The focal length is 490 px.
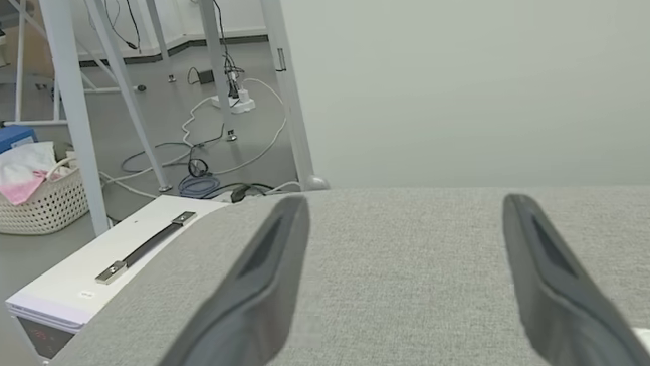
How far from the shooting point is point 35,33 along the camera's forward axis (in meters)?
2.36

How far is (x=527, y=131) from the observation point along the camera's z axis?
668mm

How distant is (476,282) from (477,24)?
0.41 meters

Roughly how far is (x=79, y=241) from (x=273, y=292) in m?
1.38

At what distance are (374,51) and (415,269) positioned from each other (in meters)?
0.41

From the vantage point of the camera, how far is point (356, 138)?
76.4 centimetres

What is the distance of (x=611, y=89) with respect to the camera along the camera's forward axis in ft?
1.98

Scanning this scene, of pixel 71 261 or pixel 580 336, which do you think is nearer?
pixel 580 336

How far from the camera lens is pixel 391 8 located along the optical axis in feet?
2.12

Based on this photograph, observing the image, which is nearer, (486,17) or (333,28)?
(486,17)

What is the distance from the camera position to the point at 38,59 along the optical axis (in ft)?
8.06

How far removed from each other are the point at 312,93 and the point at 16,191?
3.042 ft

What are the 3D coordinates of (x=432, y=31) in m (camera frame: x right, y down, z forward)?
(0.145, -0.205, 0.644)

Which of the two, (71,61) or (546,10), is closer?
(546,10)

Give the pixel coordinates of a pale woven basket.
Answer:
(19, 204)

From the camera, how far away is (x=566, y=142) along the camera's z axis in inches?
25.89

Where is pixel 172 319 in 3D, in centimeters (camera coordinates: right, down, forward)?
(-11.4, 10.3, 38.6)

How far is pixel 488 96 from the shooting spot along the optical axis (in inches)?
26.06
